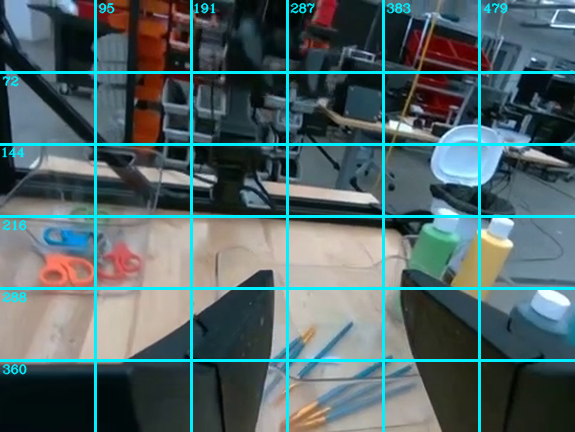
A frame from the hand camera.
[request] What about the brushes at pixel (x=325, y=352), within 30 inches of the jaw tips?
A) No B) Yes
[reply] B)
